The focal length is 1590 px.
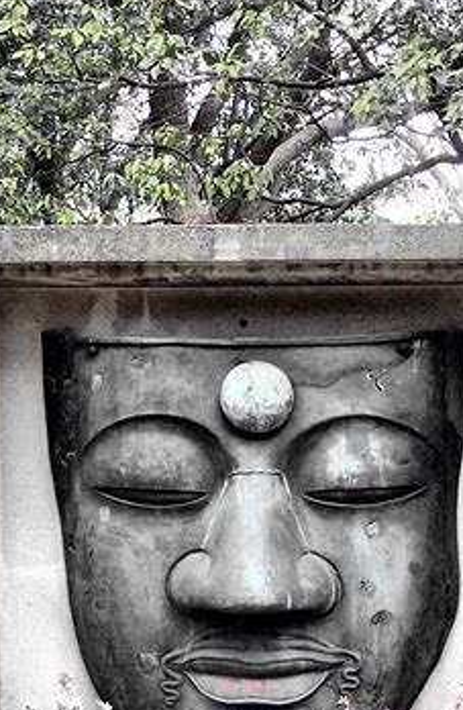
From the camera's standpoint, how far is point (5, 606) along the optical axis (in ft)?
27.1

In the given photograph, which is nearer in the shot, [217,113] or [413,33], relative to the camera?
[413,33]

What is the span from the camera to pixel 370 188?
559 inches

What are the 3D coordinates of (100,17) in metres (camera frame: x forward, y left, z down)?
(11.47, 0.92, -2.37)

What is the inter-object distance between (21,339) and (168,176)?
4413mm

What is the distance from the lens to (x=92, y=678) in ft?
26.8

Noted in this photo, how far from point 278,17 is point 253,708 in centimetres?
597

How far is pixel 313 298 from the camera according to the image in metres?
8.23

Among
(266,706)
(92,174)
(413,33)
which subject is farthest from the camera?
(92,174)

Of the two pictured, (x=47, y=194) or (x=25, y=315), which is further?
(x=47, y=194)

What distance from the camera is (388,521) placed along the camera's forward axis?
8.02m

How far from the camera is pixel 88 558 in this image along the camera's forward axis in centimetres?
812

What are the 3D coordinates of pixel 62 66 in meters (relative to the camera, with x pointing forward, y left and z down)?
(11.84, 1.23, -2.09)

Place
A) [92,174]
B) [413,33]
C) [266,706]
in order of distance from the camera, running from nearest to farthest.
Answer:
[266,706] < [413,33] < [92,174]

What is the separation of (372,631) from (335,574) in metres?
0.35

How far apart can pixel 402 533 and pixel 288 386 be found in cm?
94

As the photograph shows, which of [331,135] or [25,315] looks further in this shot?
[331,135]

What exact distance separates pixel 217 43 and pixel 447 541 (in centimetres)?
636

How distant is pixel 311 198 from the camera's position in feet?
53.1

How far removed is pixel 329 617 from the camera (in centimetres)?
795

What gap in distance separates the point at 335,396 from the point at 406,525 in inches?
29.3

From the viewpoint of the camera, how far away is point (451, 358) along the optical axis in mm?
8146

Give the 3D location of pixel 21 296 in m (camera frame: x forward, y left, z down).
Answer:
(8.34, 1.09, -0.30)
